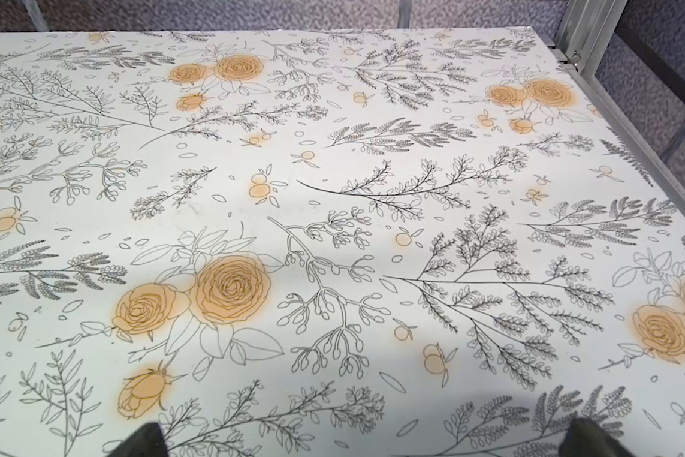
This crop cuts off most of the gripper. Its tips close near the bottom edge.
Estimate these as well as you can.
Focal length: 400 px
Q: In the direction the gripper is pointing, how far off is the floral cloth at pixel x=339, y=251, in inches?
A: 5.1
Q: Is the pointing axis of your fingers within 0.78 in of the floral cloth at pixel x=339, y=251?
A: nope
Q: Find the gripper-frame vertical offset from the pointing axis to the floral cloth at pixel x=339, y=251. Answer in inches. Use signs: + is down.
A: 1.2
